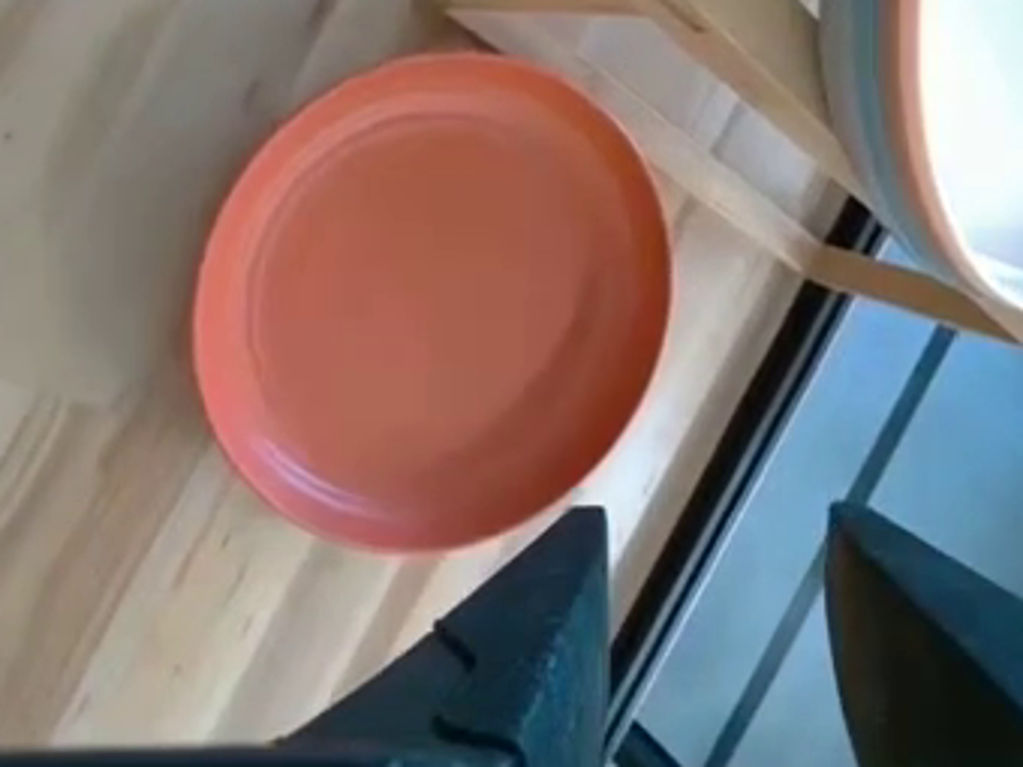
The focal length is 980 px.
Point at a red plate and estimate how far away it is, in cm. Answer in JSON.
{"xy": [434, 296], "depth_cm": 39.0}
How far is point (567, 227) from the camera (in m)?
0.411
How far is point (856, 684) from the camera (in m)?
0.094
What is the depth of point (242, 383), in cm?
34.6
